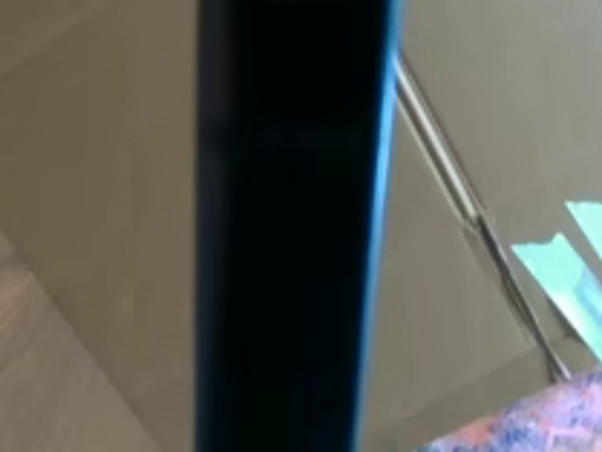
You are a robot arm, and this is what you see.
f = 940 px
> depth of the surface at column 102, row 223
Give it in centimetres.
It's about 98.2 cm away.
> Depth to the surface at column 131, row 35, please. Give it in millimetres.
Close to 935 mm.
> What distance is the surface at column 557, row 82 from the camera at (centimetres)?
Its depth is about 98.0 cm.
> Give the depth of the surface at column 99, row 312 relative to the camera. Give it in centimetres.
101.0 cm from the camera.
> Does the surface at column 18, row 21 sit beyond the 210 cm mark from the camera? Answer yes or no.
no
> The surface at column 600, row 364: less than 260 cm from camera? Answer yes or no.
yes
